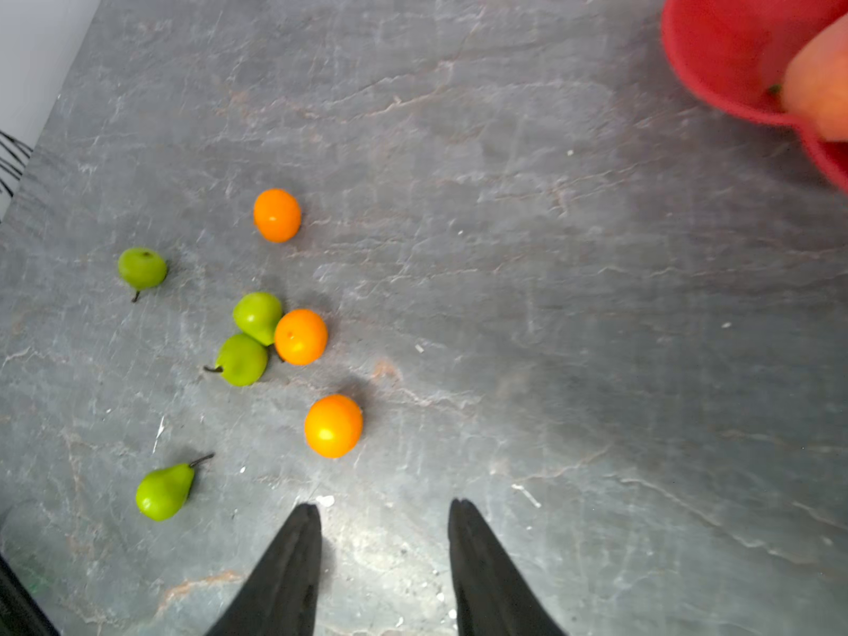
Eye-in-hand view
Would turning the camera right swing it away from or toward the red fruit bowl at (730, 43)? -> toward
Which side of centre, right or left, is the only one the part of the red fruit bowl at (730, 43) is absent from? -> left
